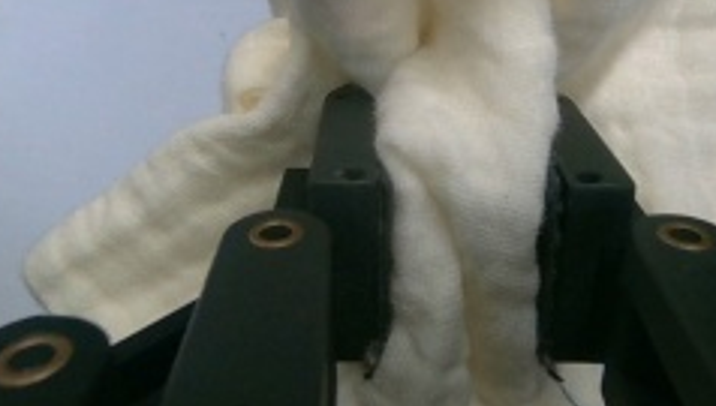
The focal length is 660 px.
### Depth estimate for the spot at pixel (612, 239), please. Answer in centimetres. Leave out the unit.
8.2

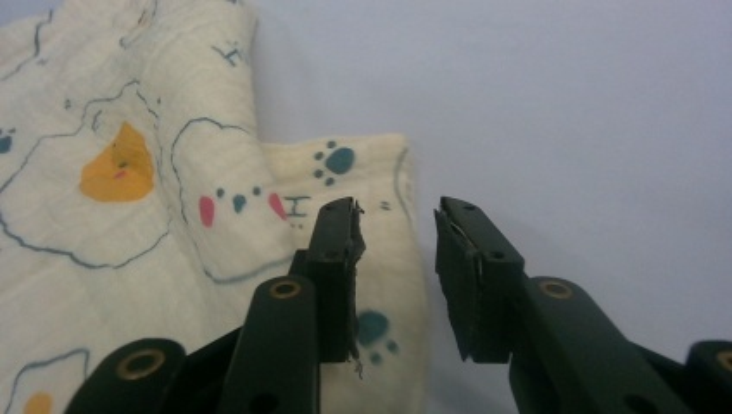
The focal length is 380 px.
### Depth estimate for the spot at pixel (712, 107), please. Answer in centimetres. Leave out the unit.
14.2

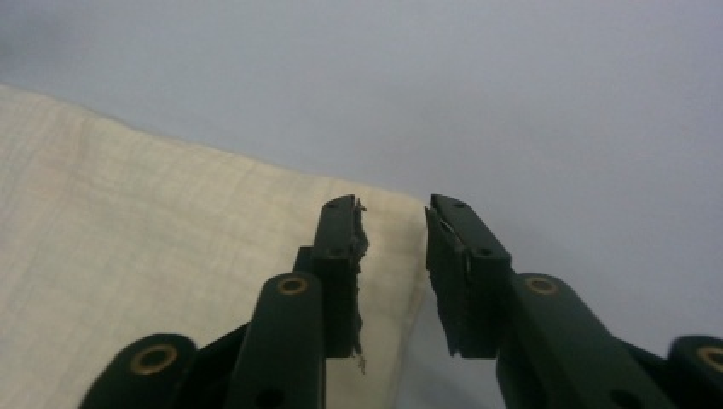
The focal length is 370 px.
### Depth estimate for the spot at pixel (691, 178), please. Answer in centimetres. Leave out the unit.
13.2

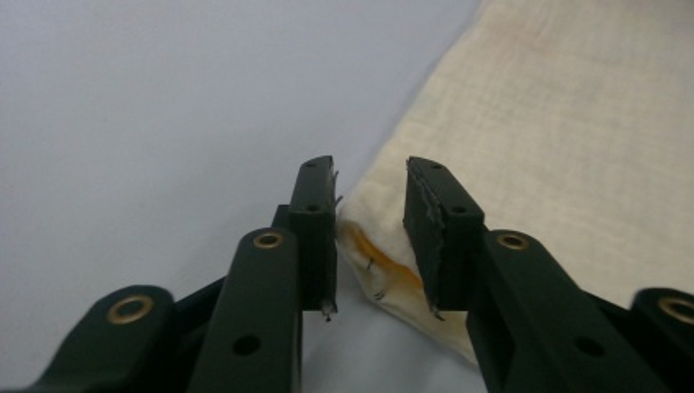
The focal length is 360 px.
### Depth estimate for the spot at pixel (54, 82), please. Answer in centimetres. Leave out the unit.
15.6

